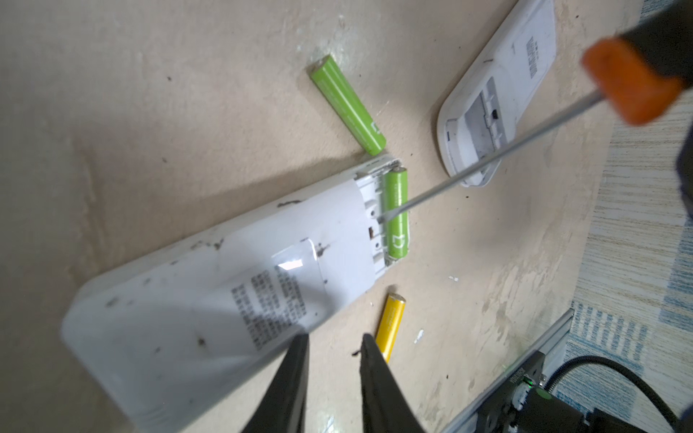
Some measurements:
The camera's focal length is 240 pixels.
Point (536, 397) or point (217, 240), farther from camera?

Point (536, 397)

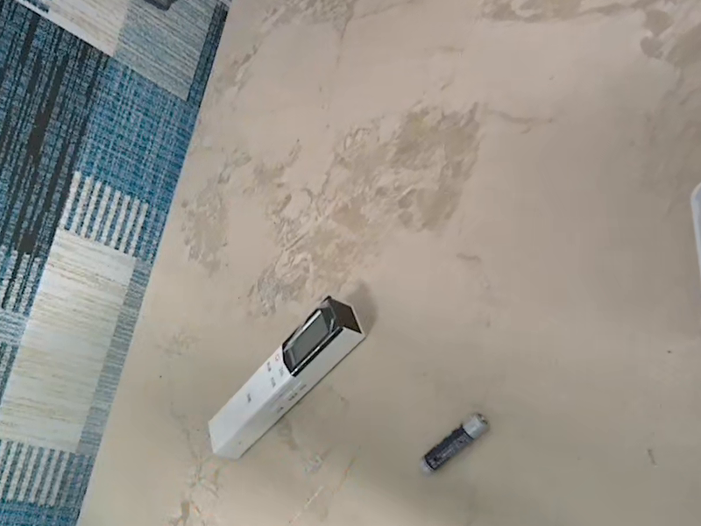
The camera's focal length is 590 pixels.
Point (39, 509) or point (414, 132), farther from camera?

Point (39, 509)

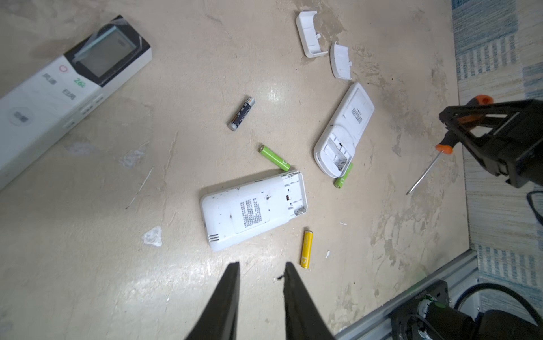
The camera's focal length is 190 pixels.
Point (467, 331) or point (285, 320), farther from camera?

Point (467, 331)

